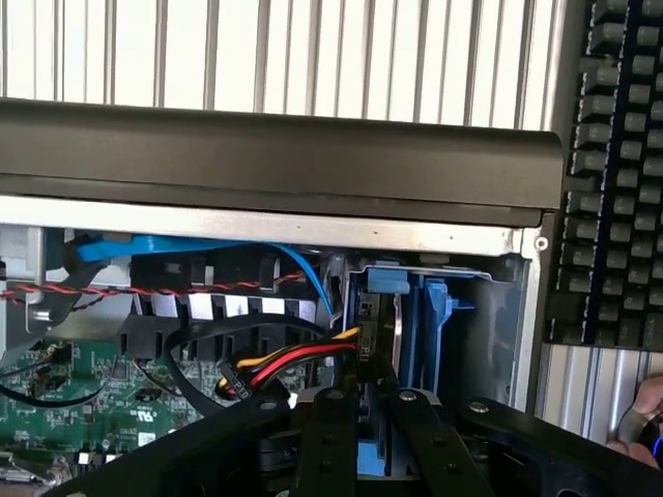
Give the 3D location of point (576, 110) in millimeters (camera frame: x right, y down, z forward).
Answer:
(181, -105, 297)

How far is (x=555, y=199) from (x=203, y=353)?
0.195 m

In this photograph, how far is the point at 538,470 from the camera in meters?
0.087

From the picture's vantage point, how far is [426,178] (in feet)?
0.488

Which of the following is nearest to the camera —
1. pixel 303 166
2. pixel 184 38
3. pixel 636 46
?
pixel 303 166

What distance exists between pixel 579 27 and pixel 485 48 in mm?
66

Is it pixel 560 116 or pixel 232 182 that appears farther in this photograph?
pixel 560 116

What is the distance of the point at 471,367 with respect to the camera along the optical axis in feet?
0.696

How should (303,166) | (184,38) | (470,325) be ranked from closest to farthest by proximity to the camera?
(303,166)
(470,325)
(184,38)

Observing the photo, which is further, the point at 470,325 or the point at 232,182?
the point at 470,325

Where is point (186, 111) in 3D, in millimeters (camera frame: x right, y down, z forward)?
(-55, -54, 155)

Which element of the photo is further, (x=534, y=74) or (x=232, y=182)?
(x=534, y=74)

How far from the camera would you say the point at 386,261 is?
0.173 metres

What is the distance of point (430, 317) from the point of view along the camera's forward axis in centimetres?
20.2

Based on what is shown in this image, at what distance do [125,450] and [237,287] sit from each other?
20.8 cm

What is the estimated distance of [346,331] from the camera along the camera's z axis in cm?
17.6

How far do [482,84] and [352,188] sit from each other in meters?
0.232

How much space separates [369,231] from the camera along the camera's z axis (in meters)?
0.151

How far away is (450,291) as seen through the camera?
8.12 inches

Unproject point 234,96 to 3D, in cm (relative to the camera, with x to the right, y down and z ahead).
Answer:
(-7.6, -12.4, 32.1)

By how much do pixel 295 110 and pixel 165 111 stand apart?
7.08 inches

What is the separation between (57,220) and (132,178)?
34 mm

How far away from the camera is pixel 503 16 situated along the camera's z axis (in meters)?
0.315
